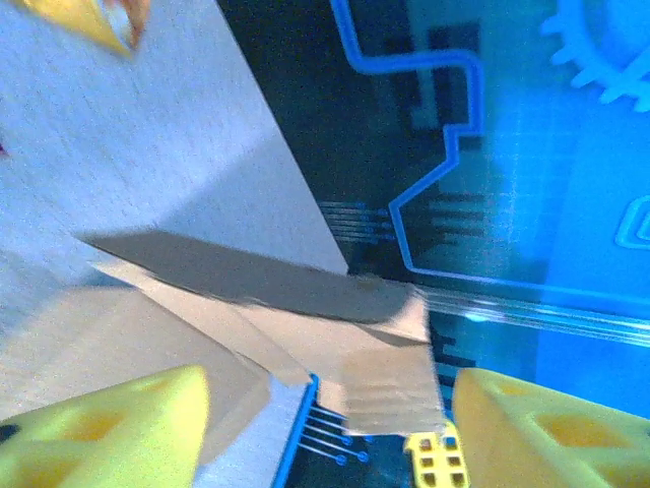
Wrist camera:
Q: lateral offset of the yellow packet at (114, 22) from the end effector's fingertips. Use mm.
Left 185 millimeters
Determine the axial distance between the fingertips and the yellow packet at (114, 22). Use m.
0.308 meters
